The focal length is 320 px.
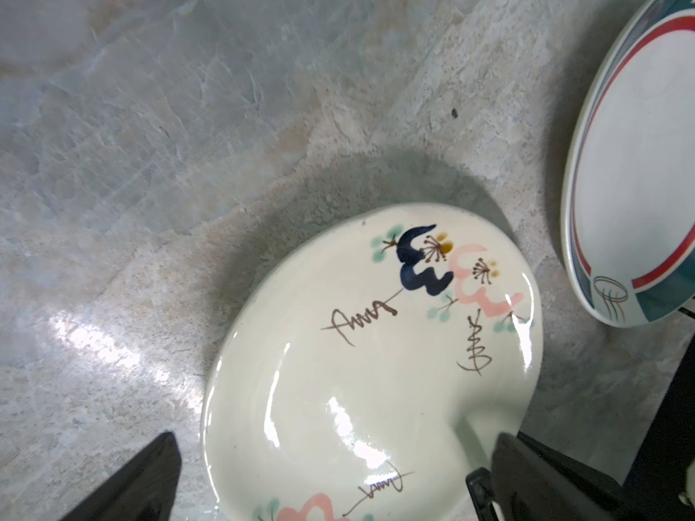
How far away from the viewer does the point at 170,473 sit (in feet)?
0.28

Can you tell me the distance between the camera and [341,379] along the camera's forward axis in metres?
0.18

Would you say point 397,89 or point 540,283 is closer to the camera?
point 397,89

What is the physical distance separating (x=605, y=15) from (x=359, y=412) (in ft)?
0.84

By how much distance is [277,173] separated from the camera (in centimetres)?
14.5

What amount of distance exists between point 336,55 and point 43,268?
14.4 centimetres

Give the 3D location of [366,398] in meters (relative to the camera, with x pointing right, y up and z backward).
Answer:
(0.011, -0.076, -0.193)

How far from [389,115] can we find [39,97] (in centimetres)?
13.7

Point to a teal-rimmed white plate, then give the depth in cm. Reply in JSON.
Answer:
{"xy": [661, 154], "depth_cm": 23.5}

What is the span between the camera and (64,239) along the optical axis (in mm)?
122

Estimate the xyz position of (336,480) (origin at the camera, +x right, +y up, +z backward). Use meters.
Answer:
(-0.007, -0.125, -0.198)

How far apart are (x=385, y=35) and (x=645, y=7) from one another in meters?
0.14

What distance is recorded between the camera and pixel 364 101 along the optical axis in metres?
0.15

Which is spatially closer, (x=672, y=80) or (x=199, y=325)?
(x=199, y=325)

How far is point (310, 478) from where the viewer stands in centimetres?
19.0

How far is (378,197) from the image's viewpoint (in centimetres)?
16.5

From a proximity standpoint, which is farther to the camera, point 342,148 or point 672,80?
point 672,80

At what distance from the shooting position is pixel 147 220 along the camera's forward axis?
0.427 ft
